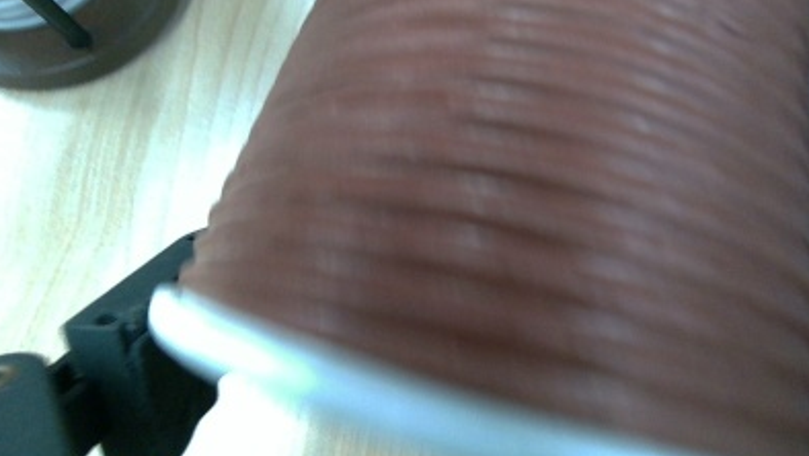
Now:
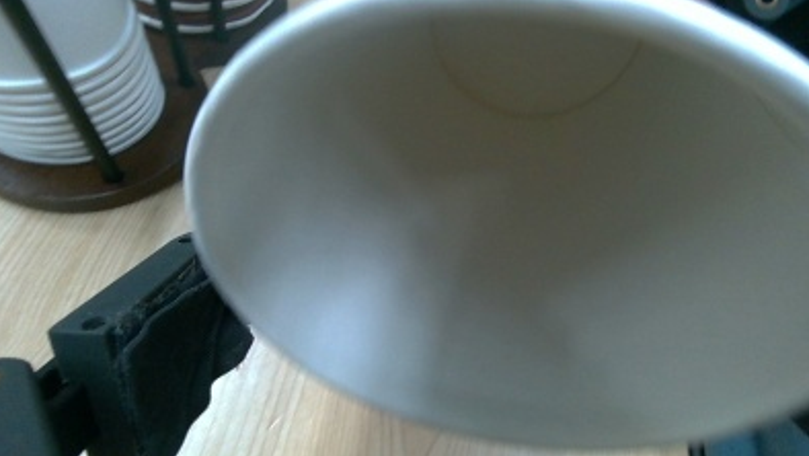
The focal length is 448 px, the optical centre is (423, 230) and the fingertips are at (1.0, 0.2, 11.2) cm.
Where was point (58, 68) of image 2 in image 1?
out of view
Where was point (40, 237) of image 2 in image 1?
[24, 122]
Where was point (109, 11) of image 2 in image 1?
out of view
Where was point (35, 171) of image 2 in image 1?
out of view
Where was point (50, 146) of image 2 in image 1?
out of view
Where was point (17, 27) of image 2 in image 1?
out of view
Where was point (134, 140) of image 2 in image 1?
out of view
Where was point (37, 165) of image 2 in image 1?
out of view
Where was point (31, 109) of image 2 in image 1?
out of view
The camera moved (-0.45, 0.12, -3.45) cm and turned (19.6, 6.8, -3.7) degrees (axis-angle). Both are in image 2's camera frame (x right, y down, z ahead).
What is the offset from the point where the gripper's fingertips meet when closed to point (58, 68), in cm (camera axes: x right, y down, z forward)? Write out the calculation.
Match in image 1: out of view, so can't triangulate
Estimated depth ~ 14.3 cm
Right of the camera ~ -11.8 cm
Down from the camera ~ -5.2 cm
Offset = (right, down, depth) - fingertips = (-11.8, -5.2, 14.3) - (1.0, 0.2, 11.2) = (-12.8, -5.4, 3.1) cm
Is that point where the fingertips would close? no
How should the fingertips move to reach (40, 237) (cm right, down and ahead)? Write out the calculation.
Match in image 1: (24, 122)
Lens distortion: small
Without the rotation = (24, 122) rotated by (-19.6, -6.8, 3.7) degrees = (-62, 245)
Parallax in x = -62 - 40 = -102 px
Pixels from centre = -62 - 423 = -485 px
Depth = (focal length * move right - pixels from centre * move ahead) / parallax = (448 * (-0.45) - (-485) * (-3.45)) / (-102) = (-201.6 - 1673.25) / (-102) = -1874.85 / (-102) = 18.4 cm
Right of the camera ~ -16.0 cm
Down from the camera ~ 0.3 cm
Offset = (right, down, depth) - fingertips = (-16.0, 0.3, 18.4) - (1.0, 0.2, 11.2) = (-17.0, 0.1, 7.2) cm
Is that point where the fingertips would close? no
